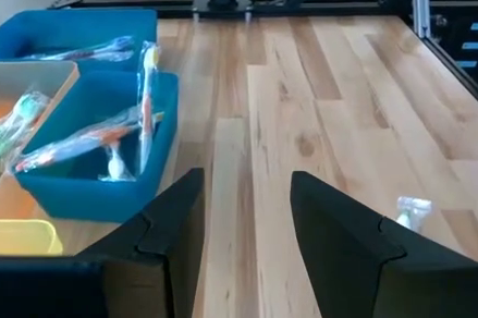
TCP lateral offset to the small teal bin at 71,193: Left by 14 cm.
the small teal bin at 71,193 ahead of fingertips along the tool axis: 18 cm.
EE-frame vertical error the small teal bin at 71,193: Down by 11 cm.
